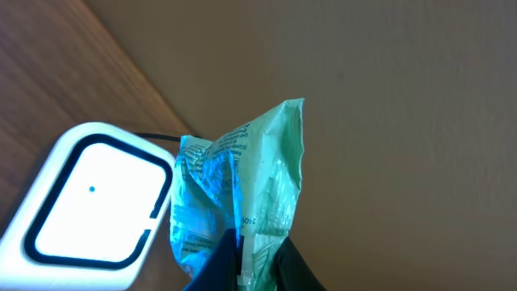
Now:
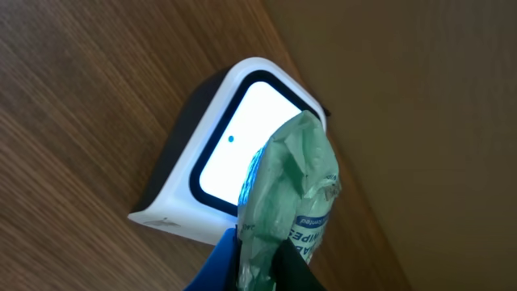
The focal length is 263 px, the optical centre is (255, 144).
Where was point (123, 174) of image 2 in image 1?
out of view
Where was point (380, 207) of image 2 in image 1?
hidden
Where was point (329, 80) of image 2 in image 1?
[200, 118]
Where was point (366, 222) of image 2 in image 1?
hidden
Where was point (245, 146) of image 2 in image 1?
[88, 202]
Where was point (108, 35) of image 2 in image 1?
out of view
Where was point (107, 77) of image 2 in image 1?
out of view
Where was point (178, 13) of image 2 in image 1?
[23, 70]
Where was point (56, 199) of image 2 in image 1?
out of view
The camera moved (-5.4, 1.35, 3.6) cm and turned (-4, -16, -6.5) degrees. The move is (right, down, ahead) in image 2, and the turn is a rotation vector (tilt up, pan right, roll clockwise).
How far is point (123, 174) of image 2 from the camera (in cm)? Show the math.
Match in image 1: out of view, so can't triangulate
Depth by eye ≈ 18.6 cm
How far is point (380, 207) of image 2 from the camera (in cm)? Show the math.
Match in image 1: hidden, so can't triangulate
Depth by eye ≈ 38.0 cm
